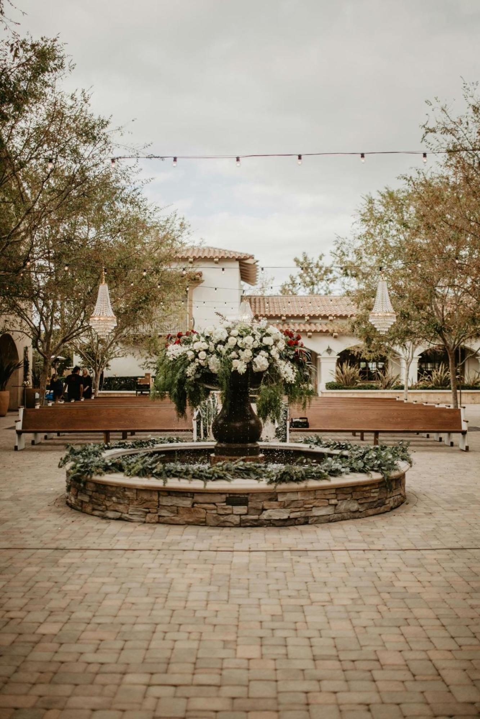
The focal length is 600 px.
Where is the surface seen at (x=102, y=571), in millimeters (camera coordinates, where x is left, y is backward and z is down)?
(1061, -4645, 1631)

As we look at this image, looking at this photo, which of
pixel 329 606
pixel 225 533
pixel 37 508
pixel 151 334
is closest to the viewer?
pixel 329 606

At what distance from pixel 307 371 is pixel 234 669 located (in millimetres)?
4176

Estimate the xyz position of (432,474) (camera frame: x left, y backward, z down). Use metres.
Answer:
(-2.88, -9.05, 1.73)

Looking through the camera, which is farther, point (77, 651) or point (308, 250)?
point (308, 250)

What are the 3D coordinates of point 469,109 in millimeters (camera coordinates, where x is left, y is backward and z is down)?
(-4697, -12359, -5129)

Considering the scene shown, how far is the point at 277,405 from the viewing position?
261 inches

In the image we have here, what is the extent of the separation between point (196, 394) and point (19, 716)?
437 cm

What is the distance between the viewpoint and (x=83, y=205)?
43.4 feet

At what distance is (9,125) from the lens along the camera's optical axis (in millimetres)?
10438

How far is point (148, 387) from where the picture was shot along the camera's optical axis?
87.4 feet

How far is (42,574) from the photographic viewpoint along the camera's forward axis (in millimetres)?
4555

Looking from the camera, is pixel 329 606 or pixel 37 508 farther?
pixel 37 508

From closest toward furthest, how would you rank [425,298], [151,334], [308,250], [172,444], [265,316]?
[172,444]
[425,298]
[151,334]
[265,316]
[308,250]

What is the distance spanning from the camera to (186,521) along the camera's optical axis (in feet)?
19.4

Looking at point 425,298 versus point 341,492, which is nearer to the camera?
point 341,492

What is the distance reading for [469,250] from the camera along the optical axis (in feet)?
46.7

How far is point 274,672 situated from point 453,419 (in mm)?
9606

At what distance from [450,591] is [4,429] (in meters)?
14.0

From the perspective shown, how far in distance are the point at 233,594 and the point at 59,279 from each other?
35.3ft

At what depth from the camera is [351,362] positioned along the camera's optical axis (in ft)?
107

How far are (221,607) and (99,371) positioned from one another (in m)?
19.6

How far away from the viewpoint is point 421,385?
92.9ft
